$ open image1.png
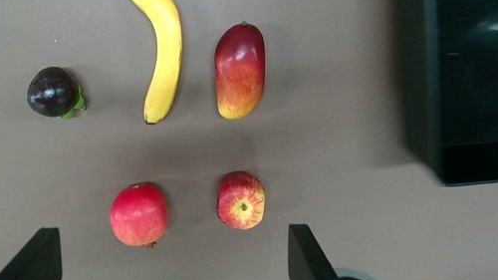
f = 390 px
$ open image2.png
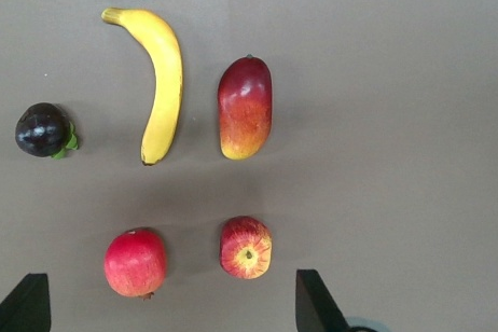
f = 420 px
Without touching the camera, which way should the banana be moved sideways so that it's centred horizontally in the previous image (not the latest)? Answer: Right.
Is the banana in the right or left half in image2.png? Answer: Left.
